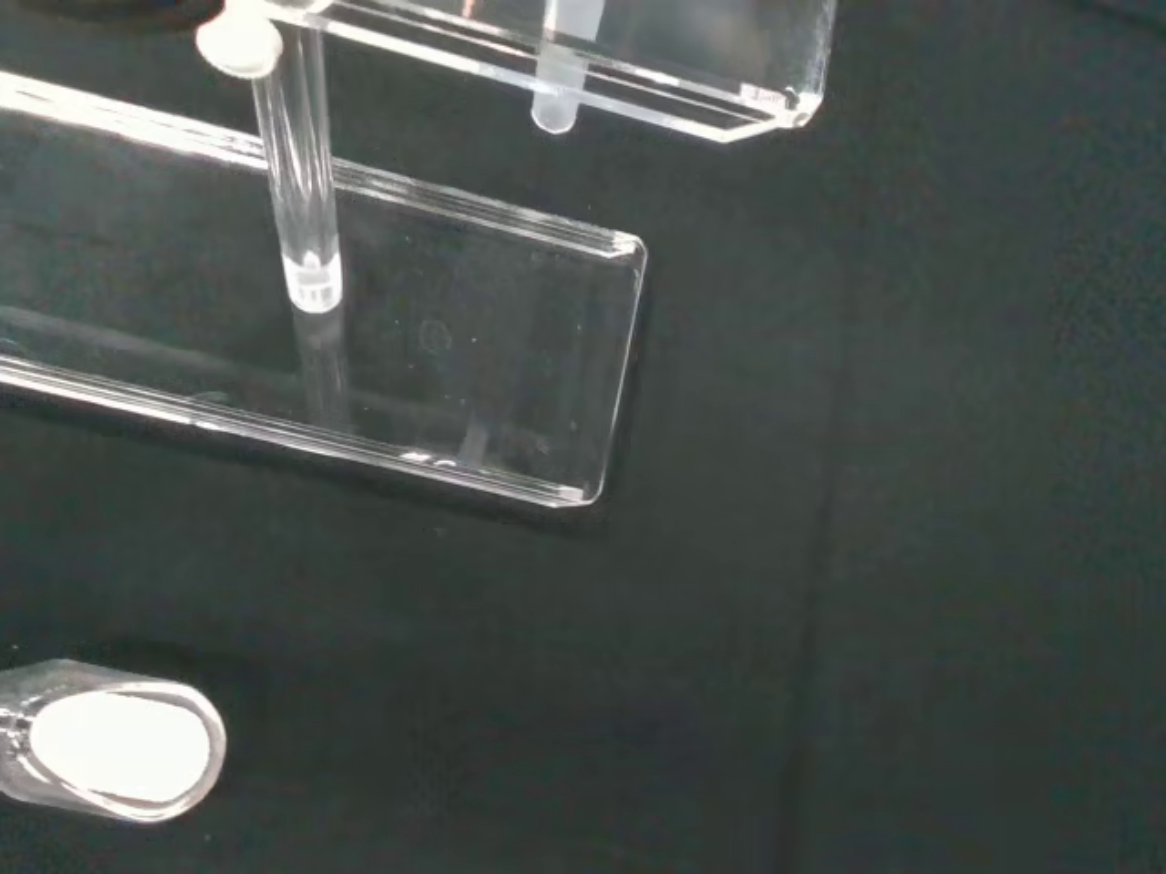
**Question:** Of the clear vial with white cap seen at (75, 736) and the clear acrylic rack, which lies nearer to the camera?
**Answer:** the clear vial with white cap

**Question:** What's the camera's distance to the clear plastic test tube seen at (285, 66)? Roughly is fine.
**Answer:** about 23 centimeters

